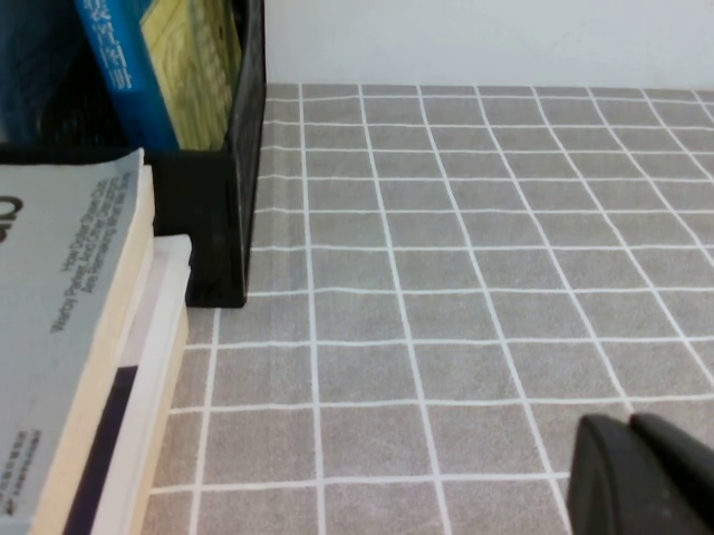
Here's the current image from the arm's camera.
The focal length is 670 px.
The spot at pixel (584,191) sits deeper in the scene than the spot at pixel (156,409), by 21 centimeters.
Measured from the camera, the spot at pixel (278,264) is 39 centimeters away.
The actual distance between the spot at pixel (156,409) and the spot at pixel (440,479) is close to 12 centimeters.
The camera is separated from the spot at pixel (585,337) by 36 centimeters.
Going straight from the spot at pixel (266,258) to the spot at pixel (585,337) covers 18 centimeters.
